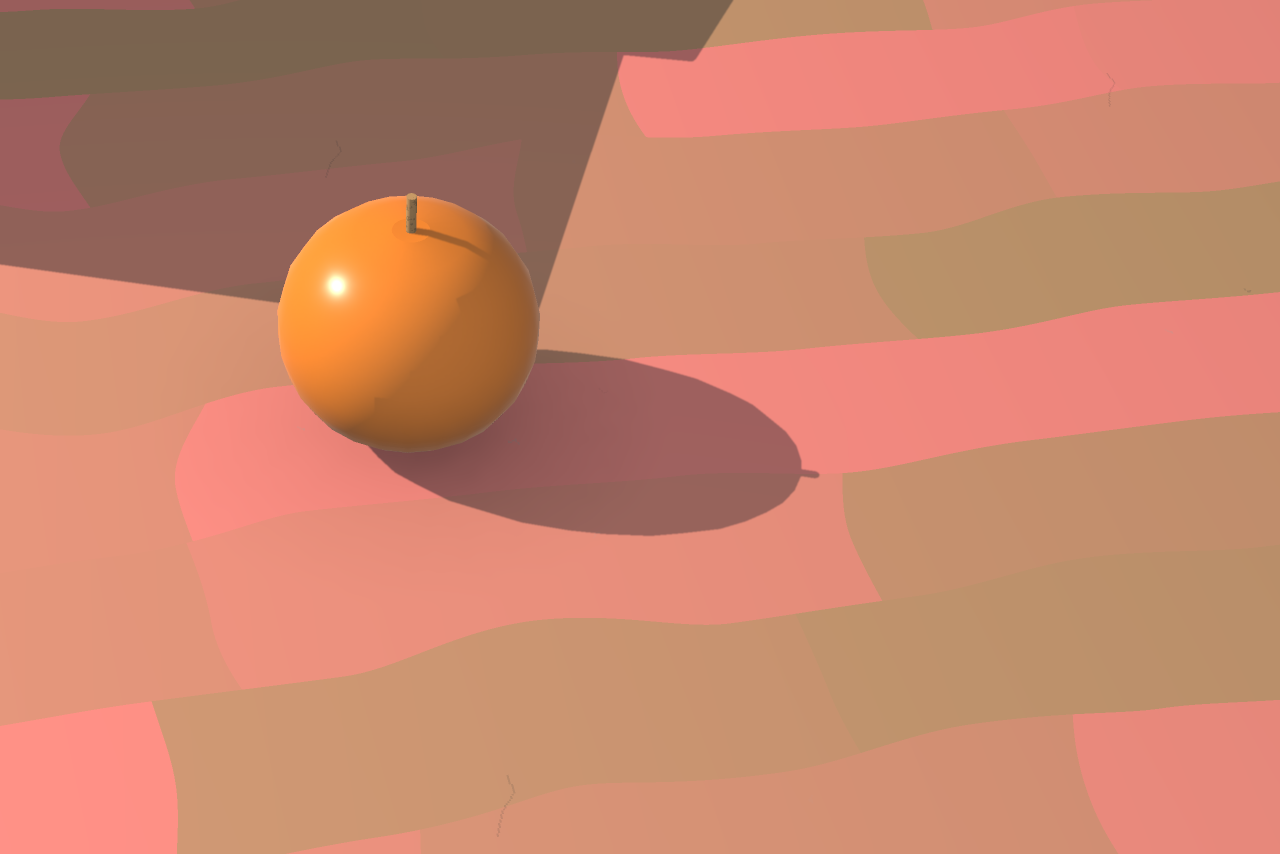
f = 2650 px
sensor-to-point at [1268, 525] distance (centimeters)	66.3
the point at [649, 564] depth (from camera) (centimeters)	63.7
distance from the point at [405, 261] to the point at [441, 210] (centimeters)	2.2
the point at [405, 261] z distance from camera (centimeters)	62.3
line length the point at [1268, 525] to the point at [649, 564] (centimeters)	15.7
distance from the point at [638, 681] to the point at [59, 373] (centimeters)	17.4
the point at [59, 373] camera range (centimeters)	67.1
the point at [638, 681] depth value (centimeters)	60.9
